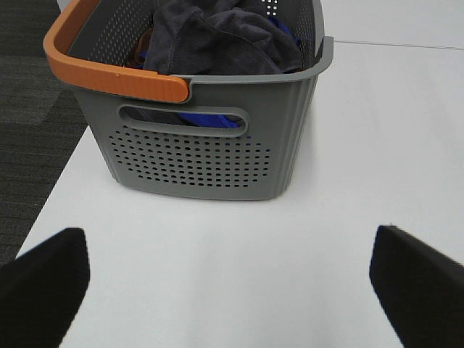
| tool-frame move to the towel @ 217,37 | Left by 1.1 centimeters / up by 5.5 centimeters / forward by 36.4 centimeters. |
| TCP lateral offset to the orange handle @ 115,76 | Left by 9.1 centimeters. |
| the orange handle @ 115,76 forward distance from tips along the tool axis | 19.9 centimeters. |
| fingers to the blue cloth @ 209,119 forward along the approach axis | 33.6 centimeters. |
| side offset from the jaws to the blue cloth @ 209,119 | Left by 2.1 centimeters. |
